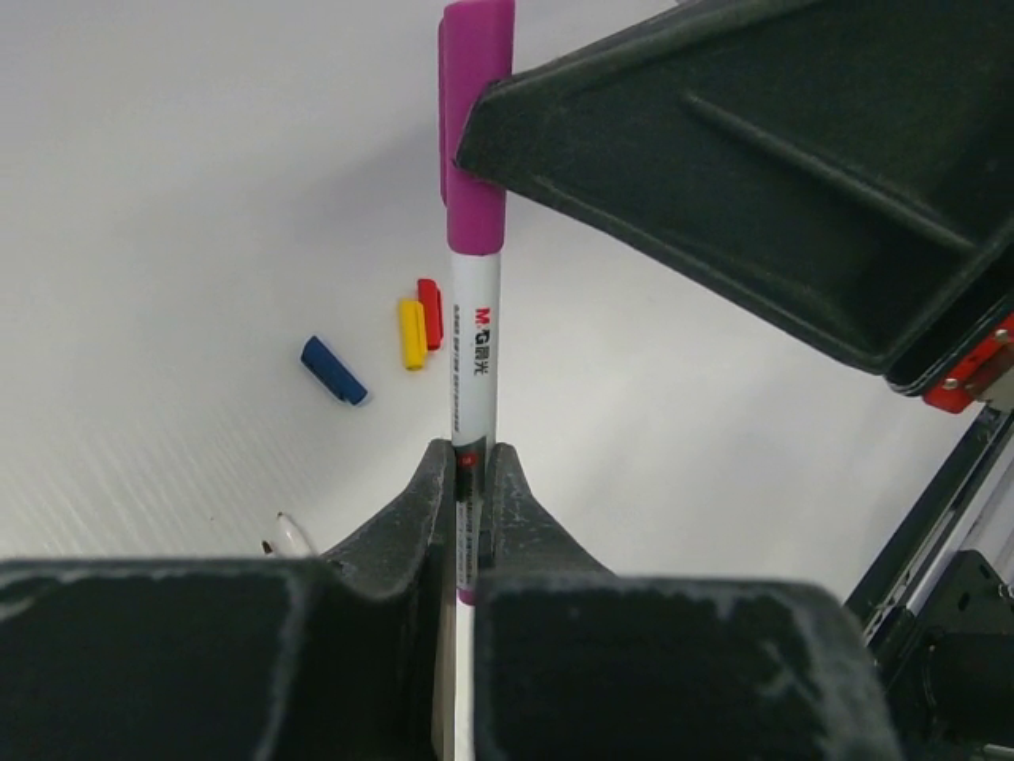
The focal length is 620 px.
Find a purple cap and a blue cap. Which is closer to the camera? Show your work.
Purple cap: pixel (476, 214), depth ≈ 10.9 cm
Blue cap: pixel (333, 370), depth ≈ 32.6 cm
Compare the depths: 10.9 < 32.6
Answer: purple cap
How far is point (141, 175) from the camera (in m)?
0.332
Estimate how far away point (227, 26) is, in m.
0.382
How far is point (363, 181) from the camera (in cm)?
37.9
